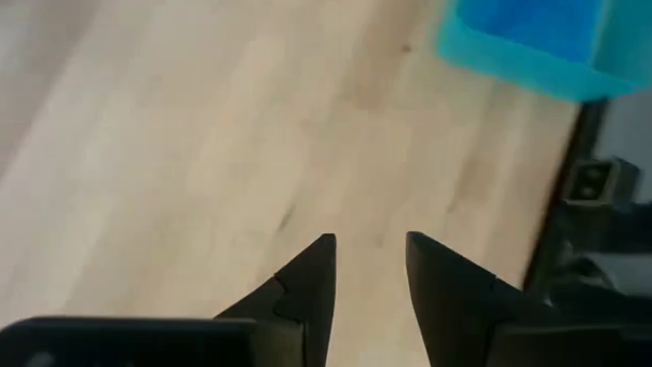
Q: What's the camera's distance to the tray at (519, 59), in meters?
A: 0.32 m
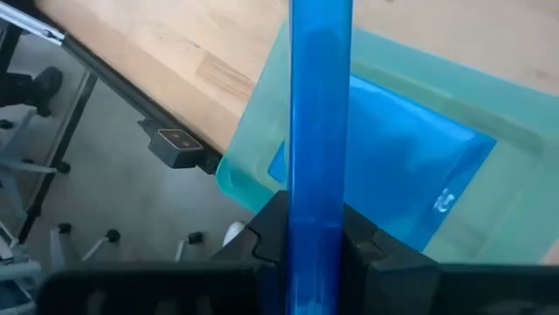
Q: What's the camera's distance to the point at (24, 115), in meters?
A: 1.61 m
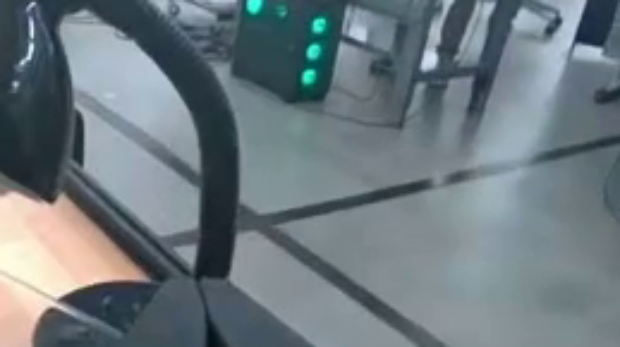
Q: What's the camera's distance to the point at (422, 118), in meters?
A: 3.96 m
